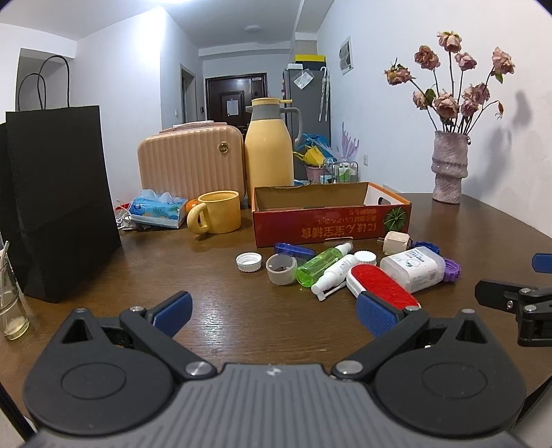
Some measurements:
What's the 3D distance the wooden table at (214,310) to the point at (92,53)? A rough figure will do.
Close to 366 centimetres.

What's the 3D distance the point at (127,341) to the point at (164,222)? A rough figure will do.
Close to 55 centimetres.

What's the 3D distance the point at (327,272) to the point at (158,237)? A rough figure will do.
Close to 40 centimetres.

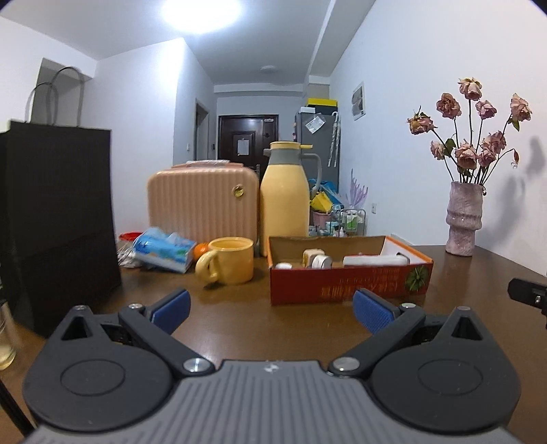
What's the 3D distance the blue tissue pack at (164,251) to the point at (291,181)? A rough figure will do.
Close to 36 centimetres.

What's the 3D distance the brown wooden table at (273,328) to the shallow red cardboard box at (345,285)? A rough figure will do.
Close to 15 centimetres.

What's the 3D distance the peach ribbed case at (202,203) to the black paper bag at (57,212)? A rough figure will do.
Close to 38 centimetres.

